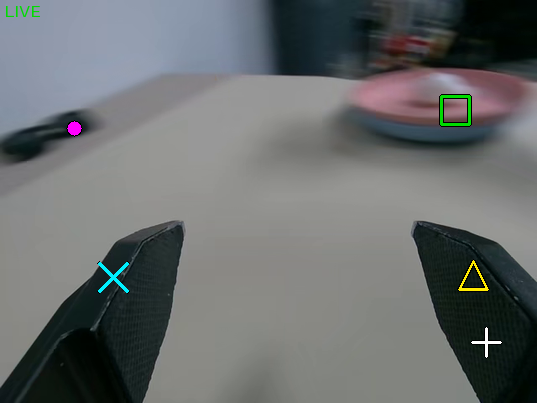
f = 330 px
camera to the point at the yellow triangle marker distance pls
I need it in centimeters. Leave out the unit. 7
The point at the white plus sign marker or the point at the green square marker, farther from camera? point at the green square marker
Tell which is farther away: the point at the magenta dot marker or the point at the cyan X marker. point at the magenta dot marker
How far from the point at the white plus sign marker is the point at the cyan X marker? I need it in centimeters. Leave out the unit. 8
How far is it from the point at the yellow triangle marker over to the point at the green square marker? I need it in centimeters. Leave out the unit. 39
